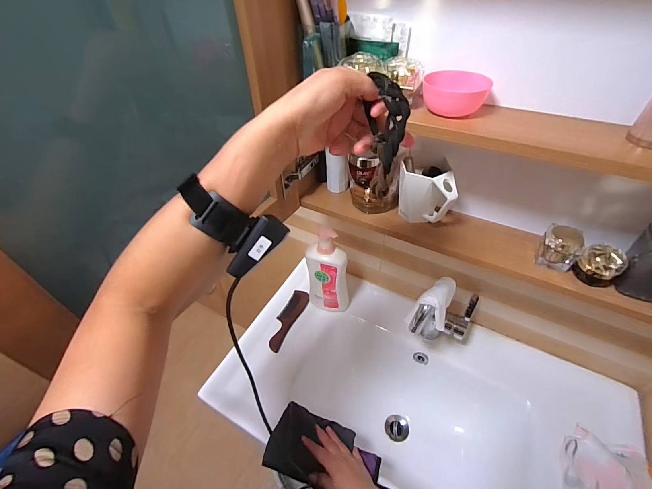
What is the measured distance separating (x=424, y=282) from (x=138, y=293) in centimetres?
65.8

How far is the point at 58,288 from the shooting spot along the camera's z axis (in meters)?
0.374

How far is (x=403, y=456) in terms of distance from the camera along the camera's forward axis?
29.59 inches

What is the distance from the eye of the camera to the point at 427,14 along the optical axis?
423mm

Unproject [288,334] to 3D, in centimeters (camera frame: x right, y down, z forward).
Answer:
(-9.6, 23.0, 79.6)

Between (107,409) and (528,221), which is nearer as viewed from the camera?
(107,409)

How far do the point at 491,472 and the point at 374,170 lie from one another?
0.669 m

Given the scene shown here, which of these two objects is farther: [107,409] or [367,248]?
[367,248]

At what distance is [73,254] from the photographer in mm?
390

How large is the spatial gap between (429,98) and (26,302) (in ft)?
1.702

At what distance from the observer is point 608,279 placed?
0.445 m

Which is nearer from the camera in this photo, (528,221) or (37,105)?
(528,221)

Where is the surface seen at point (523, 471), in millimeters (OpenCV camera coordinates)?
(391, 448, 624)

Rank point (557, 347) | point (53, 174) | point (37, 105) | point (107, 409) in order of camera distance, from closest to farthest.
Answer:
point (107, 409) < point (53, 174) < point (37, 105) < point (557, 347)

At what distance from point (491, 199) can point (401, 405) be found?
57.3 cm

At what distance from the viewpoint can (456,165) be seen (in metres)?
0.530

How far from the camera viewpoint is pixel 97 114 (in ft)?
1.380

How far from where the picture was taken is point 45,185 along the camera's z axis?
0.357 metres

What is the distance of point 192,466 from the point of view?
4.211 feet

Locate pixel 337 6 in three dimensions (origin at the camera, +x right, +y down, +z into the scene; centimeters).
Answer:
(1.5, -31.5, 41.2)

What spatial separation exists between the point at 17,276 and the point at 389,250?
658 millimetres

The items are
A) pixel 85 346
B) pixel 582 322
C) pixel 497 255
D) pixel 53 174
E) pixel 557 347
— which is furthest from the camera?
pixel 557 347

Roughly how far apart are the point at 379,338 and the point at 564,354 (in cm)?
43.3
